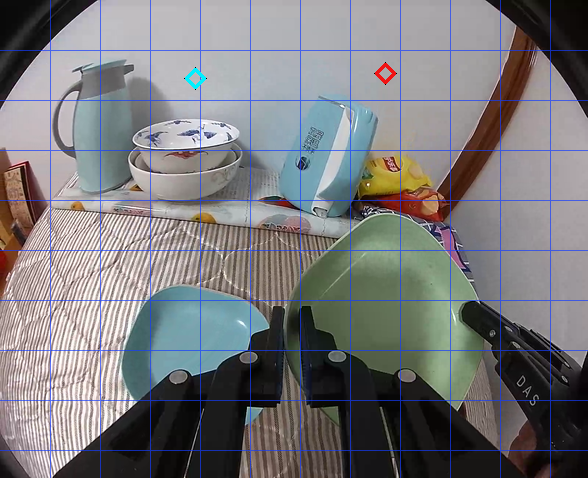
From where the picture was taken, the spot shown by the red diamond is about 32 cm away.
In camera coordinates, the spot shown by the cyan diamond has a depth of 30 cm.
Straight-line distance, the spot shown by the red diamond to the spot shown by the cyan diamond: 37 cm.
